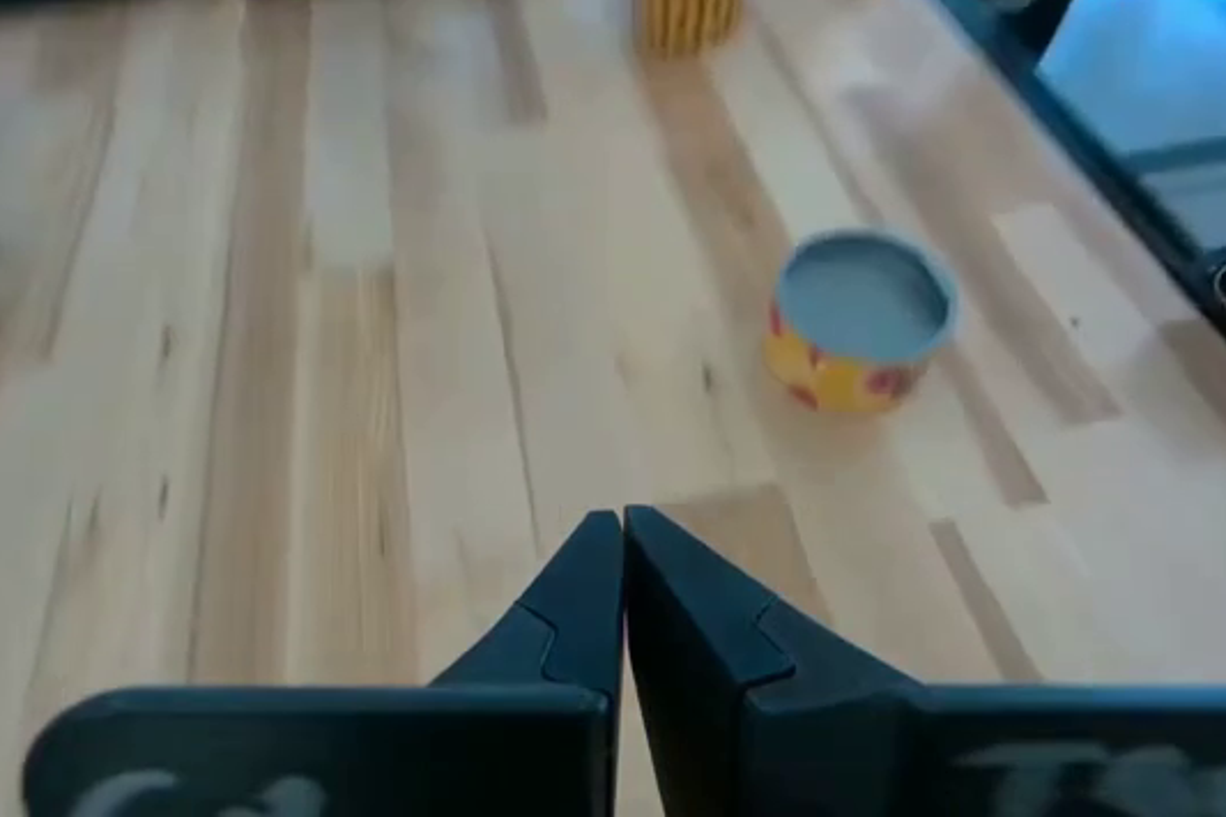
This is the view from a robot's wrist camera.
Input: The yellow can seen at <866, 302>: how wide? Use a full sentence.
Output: Edge to edge, the yellow can seen at <866, 302> spans 5.9 centimeters.
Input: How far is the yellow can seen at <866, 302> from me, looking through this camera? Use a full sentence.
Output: The depth of the yellow can seen at <866, 302> is 27.8 centimeters.
